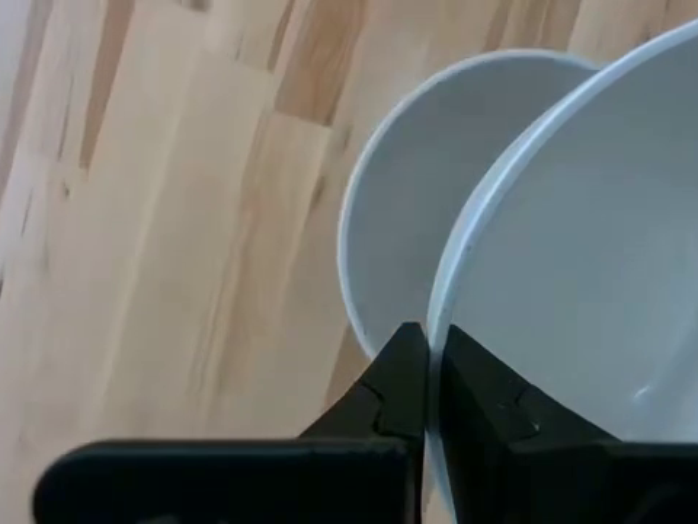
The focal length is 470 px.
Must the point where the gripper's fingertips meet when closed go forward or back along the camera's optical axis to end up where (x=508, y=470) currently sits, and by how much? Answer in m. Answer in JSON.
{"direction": "back", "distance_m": 0.055}

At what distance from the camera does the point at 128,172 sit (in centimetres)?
30.3

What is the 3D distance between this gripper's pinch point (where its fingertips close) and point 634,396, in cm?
7.0

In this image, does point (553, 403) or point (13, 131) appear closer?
point (553, 403)

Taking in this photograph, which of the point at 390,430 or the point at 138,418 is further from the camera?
the point at 138,418

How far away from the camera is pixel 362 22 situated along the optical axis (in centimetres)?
29.8

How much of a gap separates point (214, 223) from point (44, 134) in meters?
0.113

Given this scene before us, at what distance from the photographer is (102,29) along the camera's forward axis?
299 mm

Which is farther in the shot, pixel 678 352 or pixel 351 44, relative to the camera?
pixel 351 44

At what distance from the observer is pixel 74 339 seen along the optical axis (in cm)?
30.7

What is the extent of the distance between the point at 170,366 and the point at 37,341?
0.081 m

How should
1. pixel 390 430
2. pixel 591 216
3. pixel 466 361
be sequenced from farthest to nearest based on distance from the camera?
pixel 591 216 > pixel 466 361 > pixel 390 430

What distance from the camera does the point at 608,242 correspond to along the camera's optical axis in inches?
4.76

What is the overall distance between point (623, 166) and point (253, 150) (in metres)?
0.233

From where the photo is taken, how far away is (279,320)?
0.307 meters

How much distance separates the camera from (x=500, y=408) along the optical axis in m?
0.065

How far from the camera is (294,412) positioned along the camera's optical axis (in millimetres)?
309

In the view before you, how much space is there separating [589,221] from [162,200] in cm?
25.8

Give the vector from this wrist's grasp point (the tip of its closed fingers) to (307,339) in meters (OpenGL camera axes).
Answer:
(-0.047, -0.030, -0.199)

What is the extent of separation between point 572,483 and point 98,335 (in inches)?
12.67

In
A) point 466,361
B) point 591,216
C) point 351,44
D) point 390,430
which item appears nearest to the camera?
point 390,430

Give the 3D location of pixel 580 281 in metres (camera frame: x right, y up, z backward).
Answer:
(0.063, -0.005, -0.123)

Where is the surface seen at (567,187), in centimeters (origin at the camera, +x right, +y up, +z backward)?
(5.5, 1.9, -11.3)

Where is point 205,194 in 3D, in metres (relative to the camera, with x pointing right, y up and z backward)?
(-0.088, 0.042, -0.303)

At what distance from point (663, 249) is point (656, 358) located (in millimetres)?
33

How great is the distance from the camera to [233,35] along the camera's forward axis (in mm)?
299

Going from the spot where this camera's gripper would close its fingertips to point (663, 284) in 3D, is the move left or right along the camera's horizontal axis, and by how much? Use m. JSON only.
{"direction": "right", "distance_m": 0.069}
